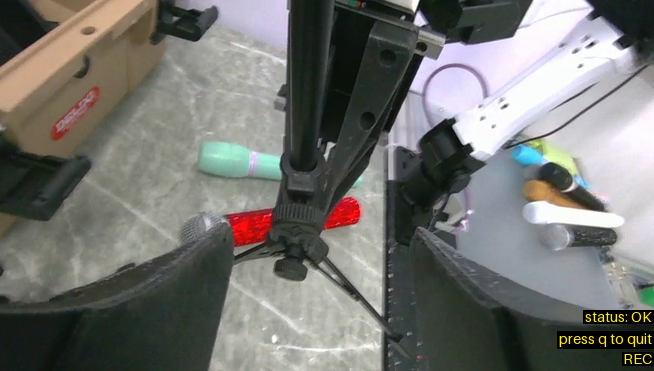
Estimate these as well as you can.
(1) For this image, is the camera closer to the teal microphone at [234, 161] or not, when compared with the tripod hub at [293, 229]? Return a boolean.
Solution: False
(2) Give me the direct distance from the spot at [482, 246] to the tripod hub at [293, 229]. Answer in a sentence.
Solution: They're about 0.537 m apart.
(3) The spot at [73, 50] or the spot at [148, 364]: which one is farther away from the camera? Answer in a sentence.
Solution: The spot at [73, 50] is the farther one.
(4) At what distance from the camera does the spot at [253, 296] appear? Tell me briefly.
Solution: Somewhere near 0.414 m.
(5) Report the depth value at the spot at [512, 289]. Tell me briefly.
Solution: Depth: 0.084 m.
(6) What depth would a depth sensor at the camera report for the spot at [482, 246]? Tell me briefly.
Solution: Maybe 0.601 m.
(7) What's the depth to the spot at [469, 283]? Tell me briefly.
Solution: 0.086 m from the camera.
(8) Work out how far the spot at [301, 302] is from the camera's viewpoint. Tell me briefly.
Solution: 0.432 m or so.
